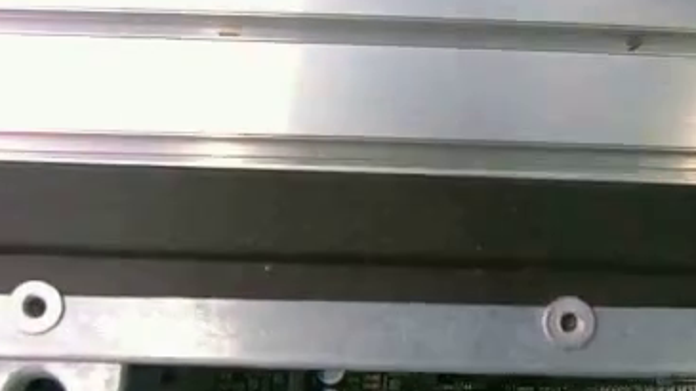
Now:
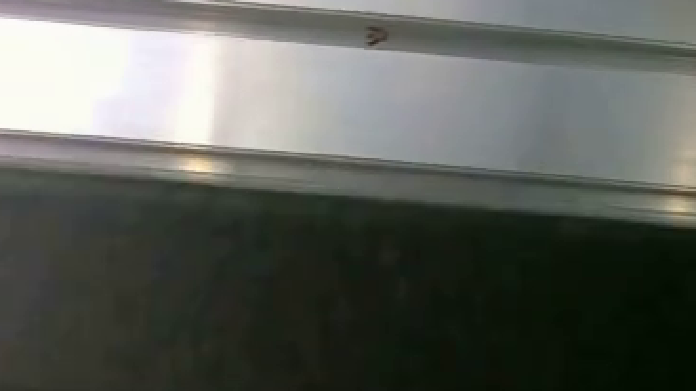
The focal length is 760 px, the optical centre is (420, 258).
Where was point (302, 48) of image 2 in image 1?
[575, 59]
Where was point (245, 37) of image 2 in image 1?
[526, 51]
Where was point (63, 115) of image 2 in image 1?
[388, 125]
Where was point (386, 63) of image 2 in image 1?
[644, 68]
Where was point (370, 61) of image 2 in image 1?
[632, 67]
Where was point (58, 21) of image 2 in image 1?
[373, 46]
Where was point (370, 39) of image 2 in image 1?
[630, 45]
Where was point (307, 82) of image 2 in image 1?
[583, 87]
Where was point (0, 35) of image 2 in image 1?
[328, 60]
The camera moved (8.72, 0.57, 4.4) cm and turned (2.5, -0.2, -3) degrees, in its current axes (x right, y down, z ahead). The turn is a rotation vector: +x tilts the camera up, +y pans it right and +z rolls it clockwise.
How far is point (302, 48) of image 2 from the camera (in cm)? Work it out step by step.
Same point in image 1: (575, 59)
Lens distortion: small
Corrected for the turn = (575, 59) rotated by (-2.5, 0.2, 3) degrees = (585, 102)
Shift in x = 585 − 302 = 283 px
Pixels from centre = 585 − 420 = 165 px
Depth = (focal length × move right − pixels from centre × move ahead) / shift = (760 × 8.72 − 165 × 4.4) / 283 = (6627.2 − 726) / 283 = 5901.2 / 283 = 20.9 cm
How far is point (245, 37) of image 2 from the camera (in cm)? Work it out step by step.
Same point in image 1: (526, 51)
Lens distortion: small
Corrected for the turn = (526, 51) rotated by (-2.5, 0.2, 3) degrees = (537, 92)
Shift in x = 537 − 245 = 292 px
Pixels from centre = 537 − 420 = 117 px
Depth = (focal length × move right − pixels from centre × move ahead) / shift = (760 × 8.72 − 117 × 4.4) / 292 = (6627.2 − 514.8) / 292 = 6112.4 / 292 = 20.9 cm
